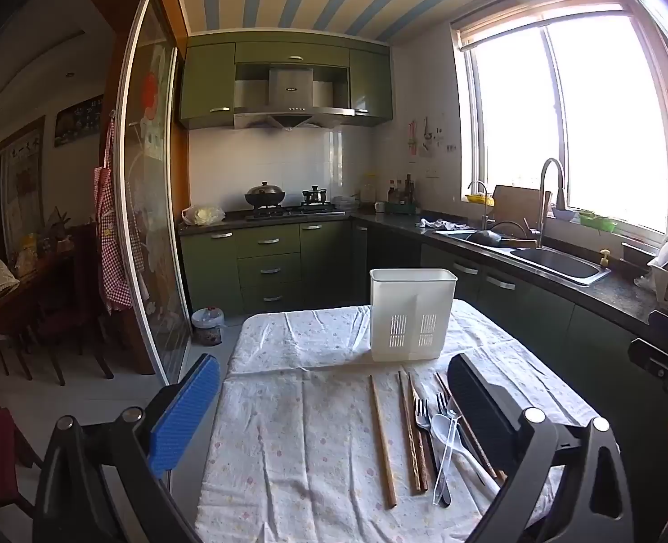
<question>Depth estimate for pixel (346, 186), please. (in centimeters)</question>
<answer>260</answer>
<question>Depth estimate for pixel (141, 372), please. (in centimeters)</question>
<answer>137</answer>
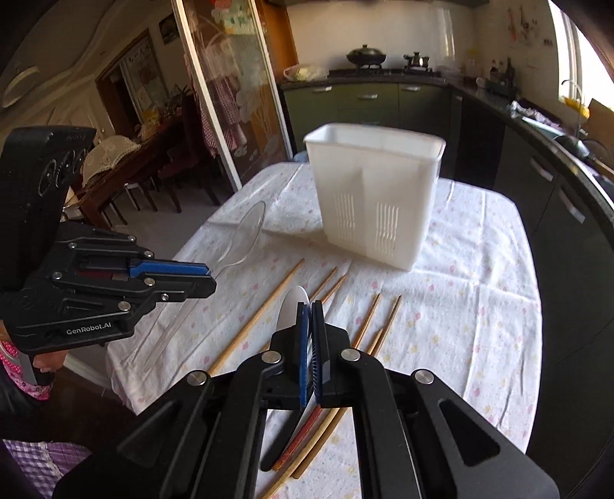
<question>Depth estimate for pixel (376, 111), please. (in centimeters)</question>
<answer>149</answer>
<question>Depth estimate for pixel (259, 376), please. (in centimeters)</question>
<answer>7</answer>
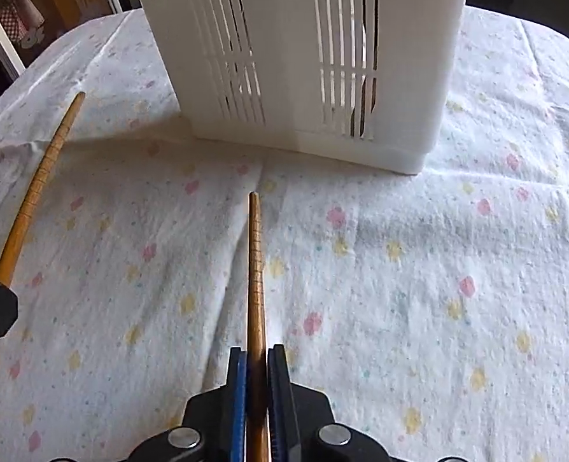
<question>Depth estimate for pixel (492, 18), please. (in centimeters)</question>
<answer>31</answer>
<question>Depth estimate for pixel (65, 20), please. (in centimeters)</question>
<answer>110</answer>
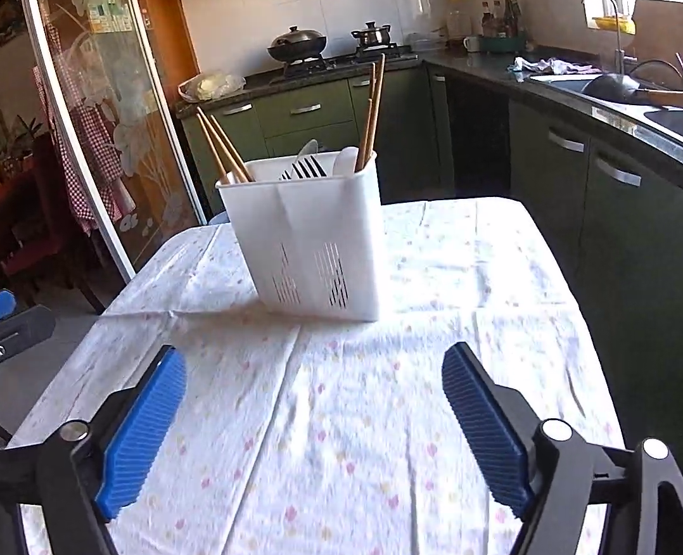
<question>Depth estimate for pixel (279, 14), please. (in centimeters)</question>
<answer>194</answer>
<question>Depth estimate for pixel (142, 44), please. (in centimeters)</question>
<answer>144</answer>
